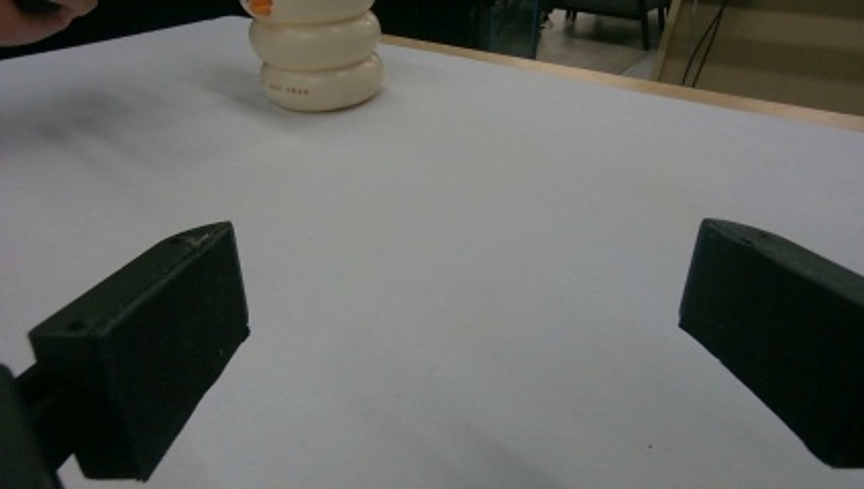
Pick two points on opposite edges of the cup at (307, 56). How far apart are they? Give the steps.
Physical span ≈ 9.2 cm
Opposite edges: (259, 56), (378, 56)
Span in pixels = 378 - 259 = 119 px
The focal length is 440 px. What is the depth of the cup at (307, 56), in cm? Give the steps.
Distance from the camera = focal length × physical span / span in pixels = 440 × 9.2 / 119 = 34.0 cm
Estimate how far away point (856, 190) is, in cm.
24.4
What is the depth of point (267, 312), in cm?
18.5
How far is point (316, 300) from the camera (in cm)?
19.0
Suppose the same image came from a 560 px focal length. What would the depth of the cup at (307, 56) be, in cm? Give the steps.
Distance from the camera = focal length × physical span / span in pixels = 560 × 9.2 / 119 = 43.3 cm
